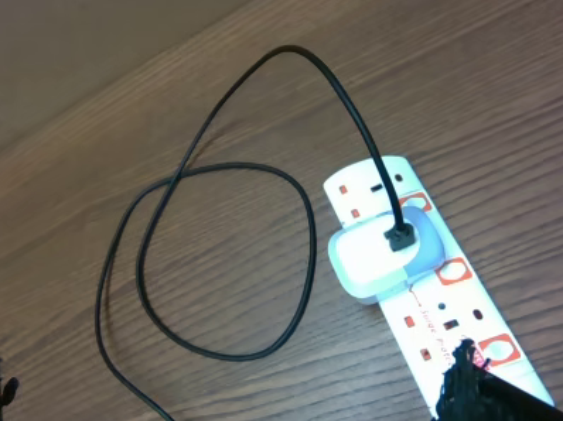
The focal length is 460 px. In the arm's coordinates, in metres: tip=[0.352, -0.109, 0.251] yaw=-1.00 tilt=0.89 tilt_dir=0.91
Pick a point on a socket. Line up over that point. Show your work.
Socket: pixel (439, 295)
Spot straight below the gripper: (369, 401)
Offset right in the image ≈ 0.055 m
Offset up in the image ≈ 0.063 m
Image right, in the arm's axes = (cos(yaw), sin(yaw)) = (cos(-1.00), sin(-1.00)) = (0.540, -0.841)
Image up, in the arm's axes = (-sin(yaw), cos(yaw)) = (0.841, 0.540)
Move = offset right × image right + offset up × image up = 0.055 × (0.540, -0.841) + 0.063 × (0.841, 0.540) = (0.083, -0.012) m
New position = tip + move = (0.352, -0.109) + (0.083, -0.012) = (0.435, -0.121) m
Distance to move = √(0.083² + (-0.012)²) = 0.084 m
Lined up already (within 0.02 m)? 0.084 ≥ 0.02, so no
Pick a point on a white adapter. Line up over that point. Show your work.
White adapter: pixel (375, 253)
Spot straight below the gripper: (369, 401)
Offset right in the image ≈ 0.021 m
Offset up in the image ≈ 0.088 m
Image right, in the arm's axes = (cos(yaw), sin(yaw)) = (cos(-1.00), sin(-1.00)) = (0.540, -0.841)
Image up, in the arm's axes = (-sin(yaw), cos(yaw)) = (0.841, 0.540)
Move = offset right × image right + offset up × image up = 0.021 × (0.540, -0.841) + 0.088 × (0.841, 0.540) = (0.085, 0.030) m
New position = tip + move = (0.352, -0.109) + (0.085, 0.030) = (0.437, -0.079) m
Distance to move = √(0.085² + 0.030²) = 0.090 m
Lined up already (within 0.02 m)? 0.090 ≥ 0.02, so no
